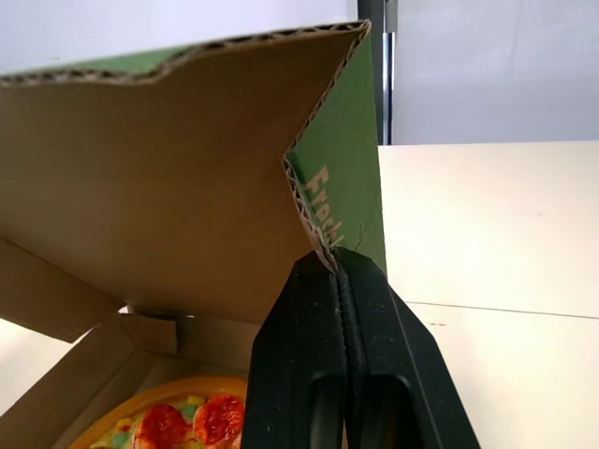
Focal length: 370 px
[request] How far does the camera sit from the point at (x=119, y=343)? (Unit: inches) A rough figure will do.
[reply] roughly 11 in
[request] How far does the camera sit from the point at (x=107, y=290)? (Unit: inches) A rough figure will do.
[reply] roughly 10 in
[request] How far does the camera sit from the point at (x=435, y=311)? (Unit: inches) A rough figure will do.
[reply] roughly 12 in
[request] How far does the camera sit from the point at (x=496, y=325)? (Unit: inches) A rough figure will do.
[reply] roughly 11 in
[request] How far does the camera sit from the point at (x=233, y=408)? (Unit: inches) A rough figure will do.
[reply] roughly 9 in
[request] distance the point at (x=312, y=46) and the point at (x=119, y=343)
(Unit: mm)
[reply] roughly 295 mm
